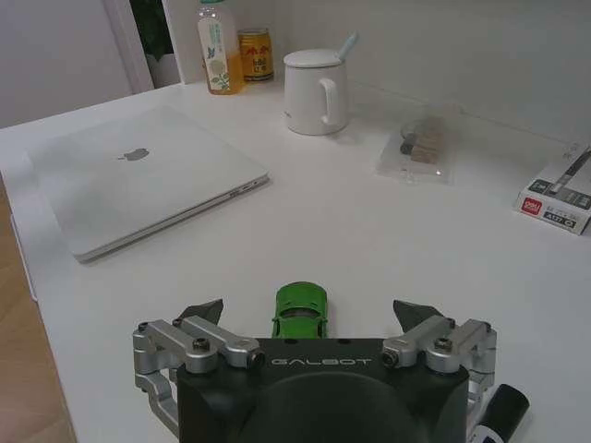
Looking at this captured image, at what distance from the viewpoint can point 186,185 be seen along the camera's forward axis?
1.241 ft

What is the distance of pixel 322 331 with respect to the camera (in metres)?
0.221

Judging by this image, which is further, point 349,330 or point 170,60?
point 170,60

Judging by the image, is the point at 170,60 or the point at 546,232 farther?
the point at 170,60

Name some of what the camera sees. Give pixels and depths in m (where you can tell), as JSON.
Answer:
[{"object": "small box", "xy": [556, 192], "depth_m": 0.310}, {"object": "tiny green toy car", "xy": [301, 309], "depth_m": 0.233}, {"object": "drink bottle", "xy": [213, 45], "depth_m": 0.582}, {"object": "clear packet", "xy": [420, 153]}, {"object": "yellow tin", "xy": [254, 54], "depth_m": 0.633}, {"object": "white mug", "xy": [312, 89], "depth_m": 0.440}]

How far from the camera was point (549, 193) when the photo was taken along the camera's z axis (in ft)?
1.020

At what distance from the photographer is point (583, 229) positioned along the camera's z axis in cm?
29.3

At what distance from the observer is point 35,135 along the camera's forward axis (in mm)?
539

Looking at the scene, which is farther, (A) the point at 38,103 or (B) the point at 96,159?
(A) the point at 38,103

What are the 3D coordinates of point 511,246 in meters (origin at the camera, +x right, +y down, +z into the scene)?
(0.181, 0.018, 0.291)

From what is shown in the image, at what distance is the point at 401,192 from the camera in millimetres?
361

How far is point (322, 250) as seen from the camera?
0.302 metres

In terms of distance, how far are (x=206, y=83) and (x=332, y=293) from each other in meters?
0.561

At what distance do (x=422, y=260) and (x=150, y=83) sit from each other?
2.231m

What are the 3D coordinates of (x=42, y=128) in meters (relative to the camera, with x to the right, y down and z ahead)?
(-0.383, -0.151, 0.558)

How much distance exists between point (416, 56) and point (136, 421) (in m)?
0.552

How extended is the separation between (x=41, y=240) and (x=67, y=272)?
66 mm

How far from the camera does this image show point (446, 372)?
0.364ft
